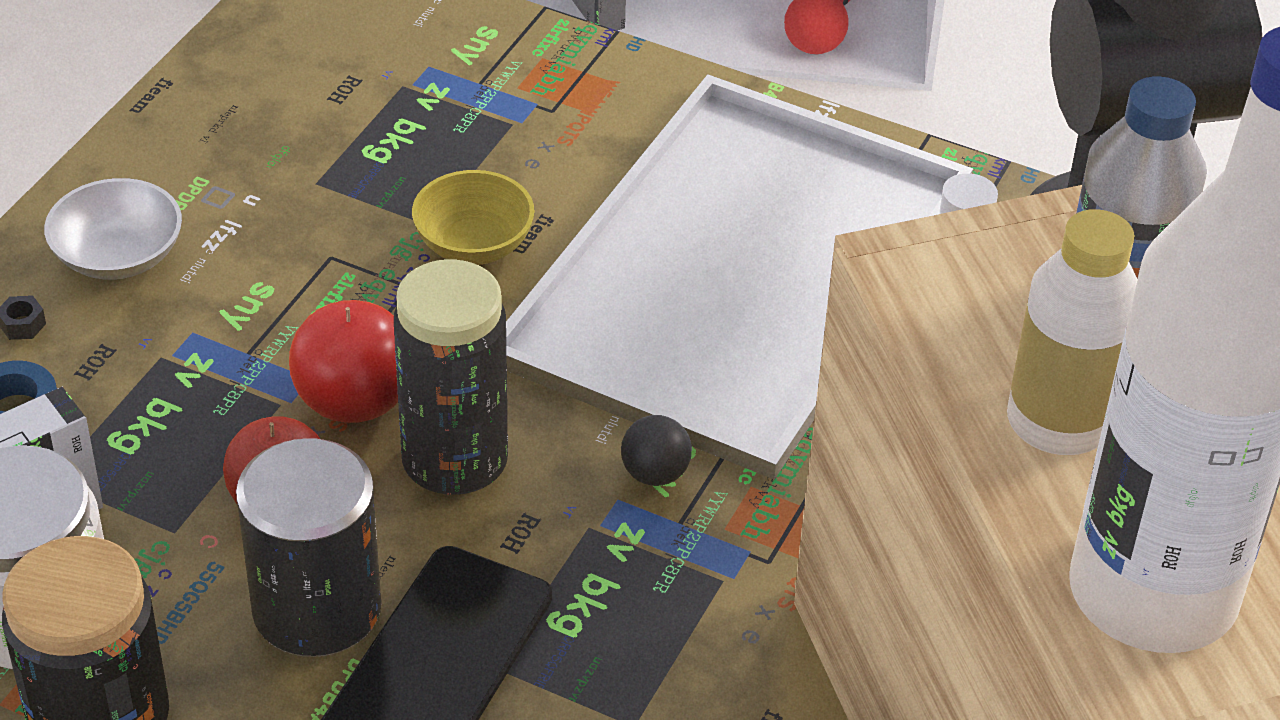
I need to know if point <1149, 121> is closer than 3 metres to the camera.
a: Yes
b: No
a
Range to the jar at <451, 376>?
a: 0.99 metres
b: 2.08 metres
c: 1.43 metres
c
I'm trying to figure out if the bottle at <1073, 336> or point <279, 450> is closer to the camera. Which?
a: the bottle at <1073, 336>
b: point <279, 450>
a
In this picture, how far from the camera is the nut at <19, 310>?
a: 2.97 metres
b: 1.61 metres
b
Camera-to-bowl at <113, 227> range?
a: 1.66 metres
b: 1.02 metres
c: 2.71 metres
a
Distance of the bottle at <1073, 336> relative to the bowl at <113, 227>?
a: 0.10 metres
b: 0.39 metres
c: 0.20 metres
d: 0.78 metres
d
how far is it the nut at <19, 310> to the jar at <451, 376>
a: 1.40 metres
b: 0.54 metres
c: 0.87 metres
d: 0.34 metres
d
